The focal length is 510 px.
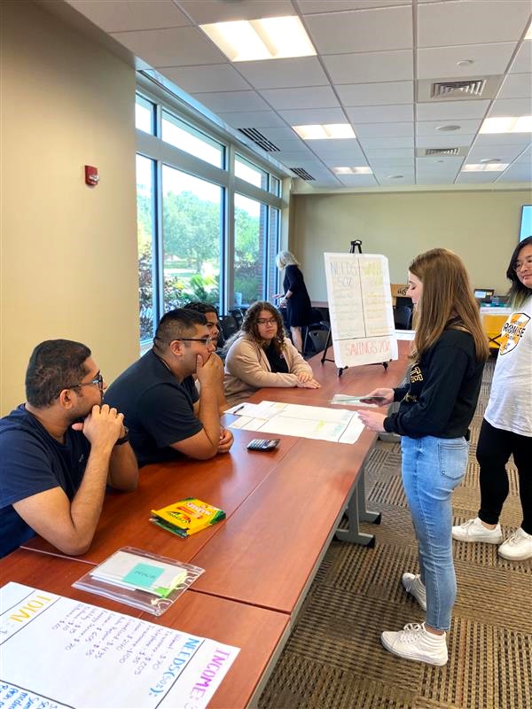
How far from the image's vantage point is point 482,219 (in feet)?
29.0

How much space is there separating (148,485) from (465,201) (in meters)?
8.77

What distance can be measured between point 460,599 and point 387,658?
514 mm

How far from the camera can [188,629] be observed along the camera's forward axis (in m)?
0.97

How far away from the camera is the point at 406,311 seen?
23.0ft

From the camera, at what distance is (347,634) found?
1981mm

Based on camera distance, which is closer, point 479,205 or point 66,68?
point 66,68

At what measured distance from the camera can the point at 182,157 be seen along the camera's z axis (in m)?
5.52

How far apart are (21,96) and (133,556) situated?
301 cm

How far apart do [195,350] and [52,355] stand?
1.99 ft

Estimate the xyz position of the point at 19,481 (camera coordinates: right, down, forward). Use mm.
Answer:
(-571, 295, 1186)

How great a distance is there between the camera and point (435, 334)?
5.09 ft

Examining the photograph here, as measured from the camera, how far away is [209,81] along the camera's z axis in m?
4.04

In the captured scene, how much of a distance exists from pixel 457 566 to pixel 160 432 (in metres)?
1.62

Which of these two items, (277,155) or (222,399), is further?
(277,155)

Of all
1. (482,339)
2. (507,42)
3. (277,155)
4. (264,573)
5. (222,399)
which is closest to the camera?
(264,573)

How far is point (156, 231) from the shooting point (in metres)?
5.22

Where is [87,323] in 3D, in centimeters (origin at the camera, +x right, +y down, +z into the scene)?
(-134, -23, 383)

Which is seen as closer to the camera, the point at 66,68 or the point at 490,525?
the point at 490,525

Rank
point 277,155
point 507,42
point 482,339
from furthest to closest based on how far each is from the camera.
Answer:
point 277,155 → point 507,42 → point 482,339

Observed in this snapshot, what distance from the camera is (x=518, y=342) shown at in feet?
7.53

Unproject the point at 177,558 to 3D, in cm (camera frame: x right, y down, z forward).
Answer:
(-21, 48, 120)

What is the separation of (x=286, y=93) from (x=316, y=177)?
4.14 m
